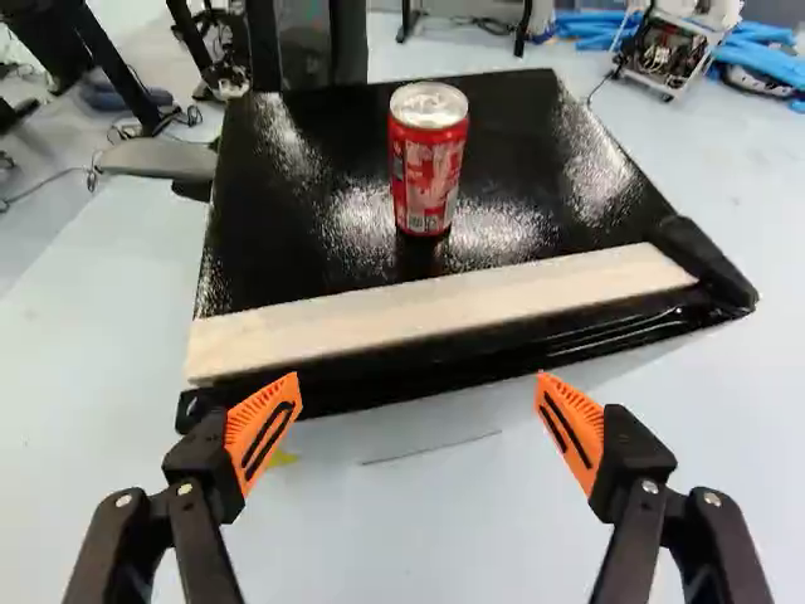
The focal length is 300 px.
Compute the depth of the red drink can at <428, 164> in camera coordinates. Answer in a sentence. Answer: Its depth is about 0.216 metres.
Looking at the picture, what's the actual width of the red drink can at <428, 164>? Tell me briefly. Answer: 0.055 metres, roughly.
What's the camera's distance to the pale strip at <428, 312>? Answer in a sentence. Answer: Its depth is about 0.246 metres.
